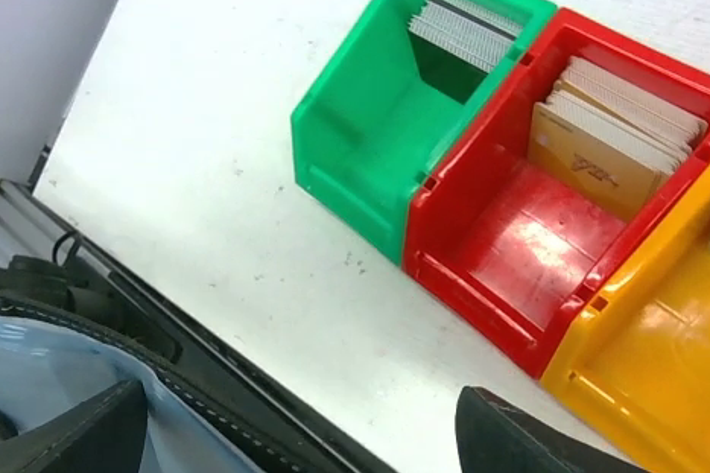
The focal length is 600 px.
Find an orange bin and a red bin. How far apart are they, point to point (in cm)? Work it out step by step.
Orange bin: pixel (678, 362), depth ~ 35.2 cm
Red bin: pixel (517, 251), depth ~ 41.0 cm
Gap in the image plane ~ 10.5 cm
Depth gap = 41.0 - 35.2 = 5.8 cm
Total distance = sqrt(gap in the image plane**2 + depth gap**2) = sqrt(10.5**2 + 5.8**2) = 12.0 cm
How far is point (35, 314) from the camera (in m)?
0.132
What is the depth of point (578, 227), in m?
0.392
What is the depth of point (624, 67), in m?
0.329
